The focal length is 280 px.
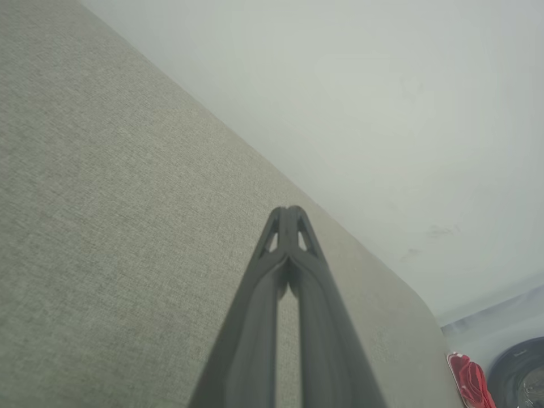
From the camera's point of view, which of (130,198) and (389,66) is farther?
(389,66)

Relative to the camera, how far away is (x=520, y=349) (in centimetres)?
90.0

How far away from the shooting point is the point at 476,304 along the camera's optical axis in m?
1.04

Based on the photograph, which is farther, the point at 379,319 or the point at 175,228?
the point at 379,319

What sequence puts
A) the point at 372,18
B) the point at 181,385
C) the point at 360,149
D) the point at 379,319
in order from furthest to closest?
the point at 360,149 > the point at 372,18 > the point at 379,319 > the point at 181,385

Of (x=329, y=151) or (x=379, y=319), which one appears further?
(x=329, y=151)

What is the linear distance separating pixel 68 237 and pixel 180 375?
11.0 centimetres

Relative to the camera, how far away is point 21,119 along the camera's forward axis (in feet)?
0.65

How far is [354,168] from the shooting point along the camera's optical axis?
69.3 cm

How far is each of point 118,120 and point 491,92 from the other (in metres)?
0.71

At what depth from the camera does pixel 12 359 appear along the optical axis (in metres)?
0.14

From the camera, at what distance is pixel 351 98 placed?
23.18 inches

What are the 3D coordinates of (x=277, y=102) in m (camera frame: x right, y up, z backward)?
(0.014, 0.224, -0.608)

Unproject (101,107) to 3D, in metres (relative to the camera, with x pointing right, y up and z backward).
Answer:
(-0.153, 0.087, -0.257)

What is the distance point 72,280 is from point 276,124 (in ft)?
1.76

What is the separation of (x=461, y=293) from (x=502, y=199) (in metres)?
0.46

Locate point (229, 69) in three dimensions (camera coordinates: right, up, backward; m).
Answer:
(-0.088, 0.279, -0.575)

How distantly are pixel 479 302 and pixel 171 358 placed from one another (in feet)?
4.15

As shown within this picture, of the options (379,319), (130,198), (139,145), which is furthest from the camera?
(379,319)

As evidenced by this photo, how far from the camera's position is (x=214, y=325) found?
8.43 inches

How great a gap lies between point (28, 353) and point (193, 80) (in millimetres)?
567

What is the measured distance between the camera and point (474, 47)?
505mm

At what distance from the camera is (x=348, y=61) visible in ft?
1.78
